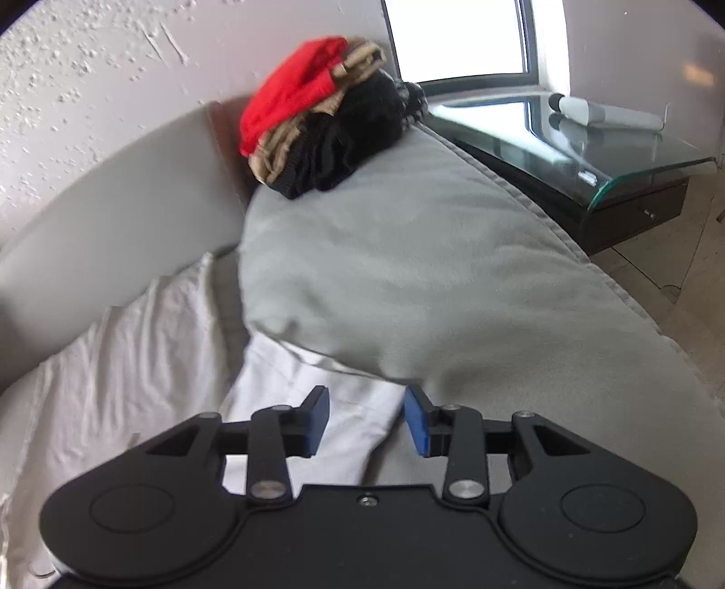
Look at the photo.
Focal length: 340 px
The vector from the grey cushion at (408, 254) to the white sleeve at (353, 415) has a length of 12.8 cm.
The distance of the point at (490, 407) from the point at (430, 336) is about 5.9 cm.
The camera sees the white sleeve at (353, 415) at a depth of 19.8 cm.
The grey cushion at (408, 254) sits 25.7 cm from the camera.
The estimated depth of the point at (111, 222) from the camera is 44.3 cm.
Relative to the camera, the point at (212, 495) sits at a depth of 5.2 cm.
